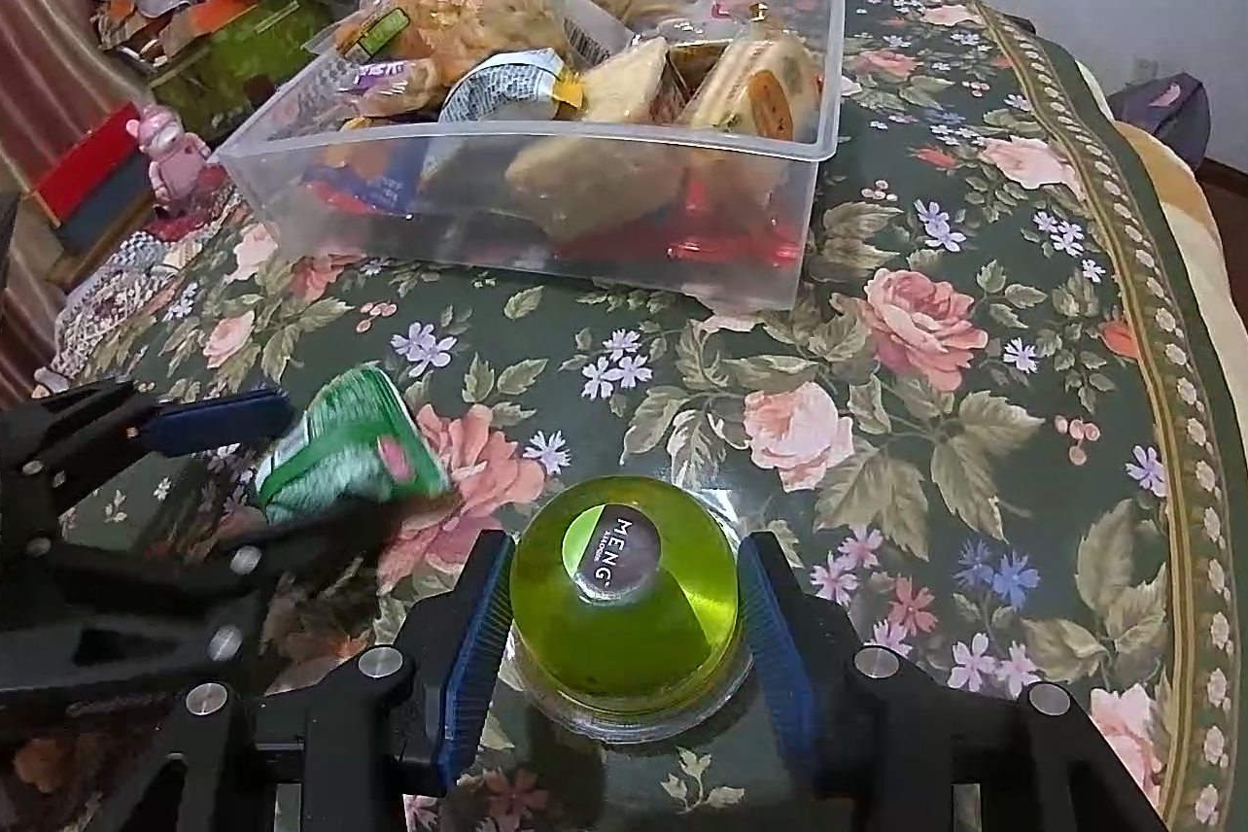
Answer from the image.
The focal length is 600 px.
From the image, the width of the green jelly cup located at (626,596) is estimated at 4.1 cm.
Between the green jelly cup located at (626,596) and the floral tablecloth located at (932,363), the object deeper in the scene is the floral tablecloth.
